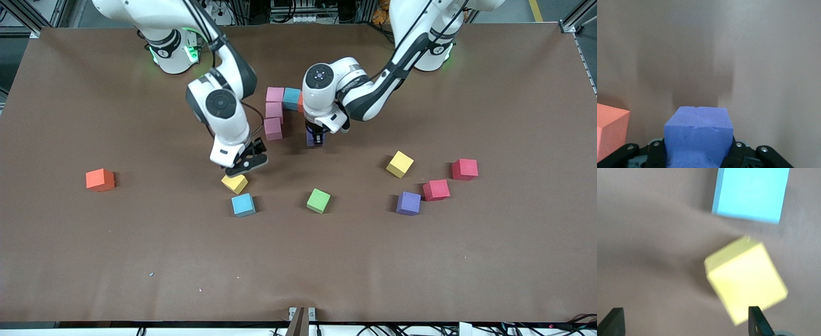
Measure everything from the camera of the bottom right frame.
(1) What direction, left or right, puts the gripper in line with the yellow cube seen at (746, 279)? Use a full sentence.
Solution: Relative to the gripper, the yellow cube seen at (746, 279) is on the right.
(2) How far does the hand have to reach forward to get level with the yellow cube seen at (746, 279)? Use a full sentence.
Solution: The yellow cube seen at (746, 279) lies ahead of the gripper tips, along the gripper axis, by 3.9 centimetres.
